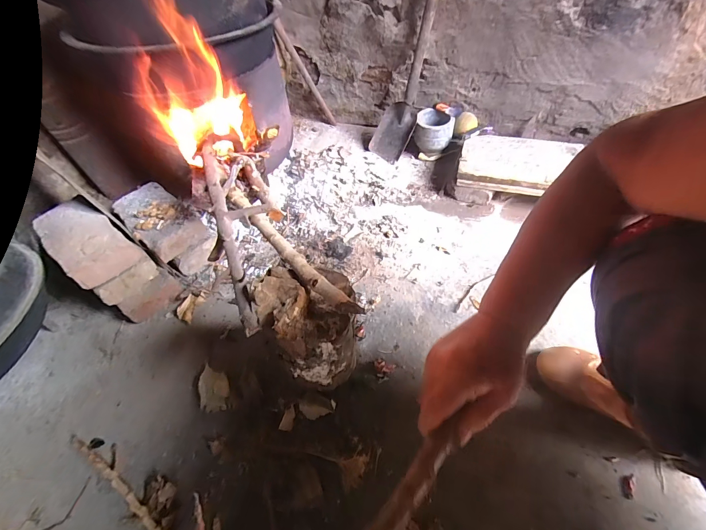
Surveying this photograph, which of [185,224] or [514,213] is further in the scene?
[514,213]

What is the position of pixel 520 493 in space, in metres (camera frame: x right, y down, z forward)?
(0.238, 0.324, 0.471)

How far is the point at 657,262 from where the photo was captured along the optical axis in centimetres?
24.7

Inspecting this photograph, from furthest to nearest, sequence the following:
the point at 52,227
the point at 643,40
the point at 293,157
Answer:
the point at 293,157
the point at 643,40
the point at 52,227

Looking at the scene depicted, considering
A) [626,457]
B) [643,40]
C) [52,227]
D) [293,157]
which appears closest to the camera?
[626,457]

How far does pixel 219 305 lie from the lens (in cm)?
70.8

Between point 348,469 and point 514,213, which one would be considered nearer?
point 348,469

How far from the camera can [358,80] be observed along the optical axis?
0.971 m

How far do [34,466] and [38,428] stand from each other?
0.064 metres

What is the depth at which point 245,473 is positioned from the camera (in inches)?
19.91

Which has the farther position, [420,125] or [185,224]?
[420,125]

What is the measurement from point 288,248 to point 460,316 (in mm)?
380

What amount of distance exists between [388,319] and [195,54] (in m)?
0.537

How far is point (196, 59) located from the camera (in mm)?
484

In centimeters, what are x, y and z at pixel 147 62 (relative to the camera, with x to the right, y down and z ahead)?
(-29.0, -28.5, 46.8)

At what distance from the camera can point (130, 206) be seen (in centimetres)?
74.9

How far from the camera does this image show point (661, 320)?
0.240 m

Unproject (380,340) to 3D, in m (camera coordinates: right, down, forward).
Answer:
(0.053, 0.144, 0.636)

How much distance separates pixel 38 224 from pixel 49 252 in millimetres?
125

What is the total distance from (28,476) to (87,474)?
0.100 metres

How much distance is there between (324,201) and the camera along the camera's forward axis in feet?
2.842

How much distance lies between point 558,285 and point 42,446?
2.671 ft

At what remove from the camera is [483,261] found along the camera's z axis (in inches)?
29.14
